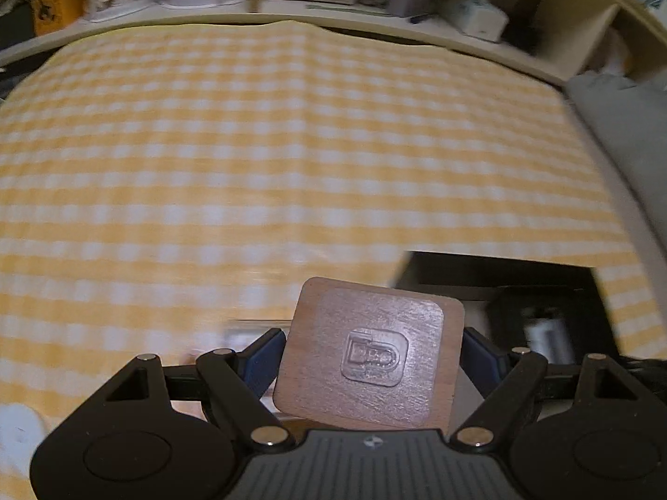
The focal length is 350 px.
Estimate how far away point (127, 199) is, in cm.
26.9
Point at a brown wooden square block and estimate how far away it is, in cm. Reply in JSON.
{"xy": [371, 357], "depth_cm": 11.9}
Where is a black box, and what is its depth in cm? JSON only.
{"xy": [555, 300], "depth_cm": 30.2}
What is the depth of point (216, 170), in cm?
31.5
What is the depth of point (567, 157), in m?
0.50
